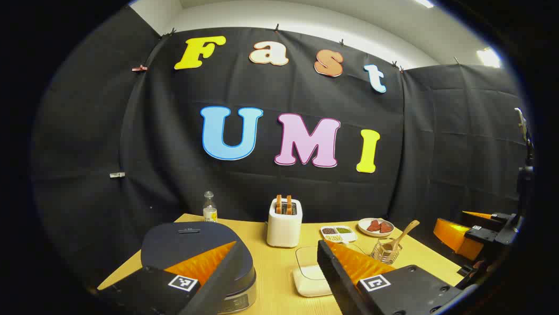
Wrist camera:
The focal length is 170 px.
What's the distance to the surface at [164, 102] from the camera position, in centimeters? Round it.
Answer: Roughly 76 cm
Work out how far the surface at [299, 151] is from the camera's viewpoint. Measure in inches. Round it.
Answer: Roughly 36 in
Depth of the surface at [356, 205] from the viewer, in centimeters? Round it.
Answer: Roughly 93 cm
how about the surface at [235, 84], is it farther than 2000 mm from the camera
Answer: No
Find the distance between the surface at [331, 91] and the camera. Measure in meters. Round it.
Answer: Roughly 0.90 m
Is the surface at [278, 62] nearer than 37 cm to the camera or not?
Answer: No
